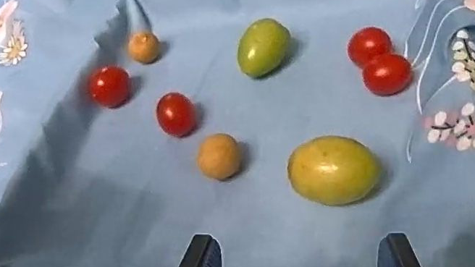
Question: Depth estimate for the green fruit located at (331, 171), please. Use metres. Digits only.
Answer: 0.213

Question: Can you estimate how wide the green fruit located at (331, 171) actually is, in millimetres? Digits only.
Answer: 46

